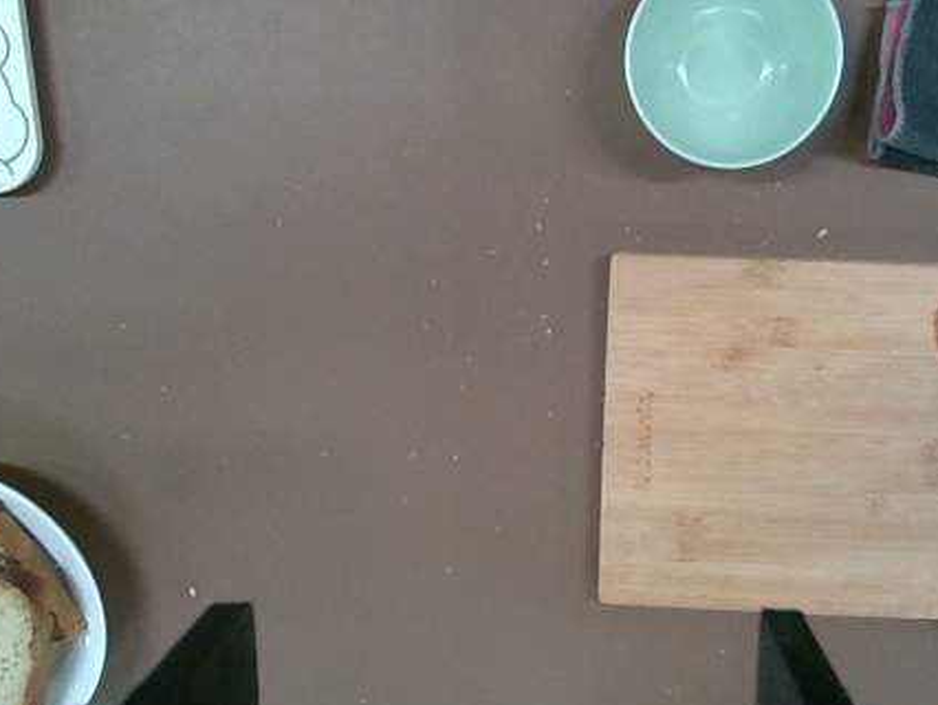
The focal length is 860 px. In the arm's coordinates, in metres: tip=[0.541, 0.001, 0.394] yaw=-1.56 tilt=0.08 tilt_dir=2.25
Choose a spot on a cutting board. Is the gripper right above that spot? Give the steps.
Cutting board: at (809, 426)
Where the gripper would land: (587, 309)
Gap right in the picture ≈ 0.142 m
Gap up in the picture ≈ -0.075 m
Picture right, in the arm's axes = (cos(yaw), sin(yaw)) = (cos(-1.56), sin(-1.56)) = (0.011, -1.000)
Picture up, in the arm's axes = (-sin(yaw), cos(yaw)) = (1.000, 0.011)
Move = gap right · picture right + gap up · picture up = 0.142 · (0.011, -1.000) + (-0.075) · (1.000, 0.011) = (-0.073, -0.143) m
Goal = tip + move = (0.541, 0.001) + (-0.073, -0.143) = (0.468, -0.142) m
Distance to move = √((-0.073)² + (-0.143)²) = 0.161 m
Lined up (within 0.02 m)? 0.161 ≥ 0.02, so no
